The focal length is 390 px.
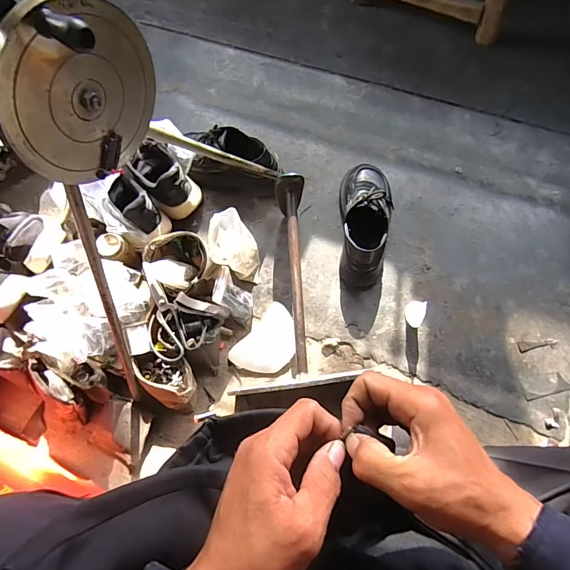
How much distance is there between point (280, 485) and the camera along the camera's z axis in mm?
247

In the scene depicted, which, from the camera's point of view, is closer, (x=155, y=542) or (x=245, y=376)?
(x=155, y=542)

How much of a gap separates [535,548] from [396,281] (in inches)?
21.78

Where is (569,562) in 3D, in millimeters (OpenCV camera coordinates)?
(163, 159, 222)

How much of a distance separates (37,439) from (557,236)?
1037 millimetres

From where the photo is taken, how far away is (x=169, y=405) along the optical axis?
2.146ft

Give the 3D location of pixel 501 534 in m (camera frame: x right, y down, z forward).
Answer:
(0.131, 0.151, 0.234)

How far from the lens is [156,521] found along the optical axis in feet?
0.965

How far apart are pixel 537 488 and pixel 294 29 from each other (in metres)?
0.992

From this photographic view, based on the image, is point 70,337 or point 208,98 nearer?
point 70,337

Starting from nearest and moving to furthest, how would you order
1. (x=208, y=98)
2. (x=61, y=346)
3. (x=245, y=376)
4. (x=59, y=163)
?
(x=59, y=163)
(x=61, y=346)
(x=245, y=376)
(x=208, y=98)

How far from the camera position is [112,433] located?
2.139 feet

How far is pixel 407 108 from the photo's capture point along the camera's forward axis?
0.846m

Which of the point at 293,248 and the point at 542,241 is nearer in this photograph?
the point at 293,248

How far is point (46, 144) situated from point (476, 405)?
729mm

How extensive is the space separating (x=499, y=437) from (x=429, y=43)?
83.8 cm

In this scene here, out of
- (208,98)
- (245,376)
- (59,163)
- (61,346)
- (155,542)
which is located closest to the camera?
(155,542)

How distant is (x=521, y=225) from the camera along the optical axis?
0.765m

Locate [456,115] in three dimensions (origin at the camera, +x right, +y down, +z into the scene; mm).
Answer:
(371, -365, 834)

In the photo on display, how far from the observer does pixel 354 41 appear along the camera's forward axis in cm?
90.0

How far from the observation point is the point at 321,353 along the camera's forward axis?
28.37 inches

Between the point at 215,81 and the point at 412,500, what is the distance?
930 millimetres

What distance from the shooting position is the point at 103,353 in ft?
2.077
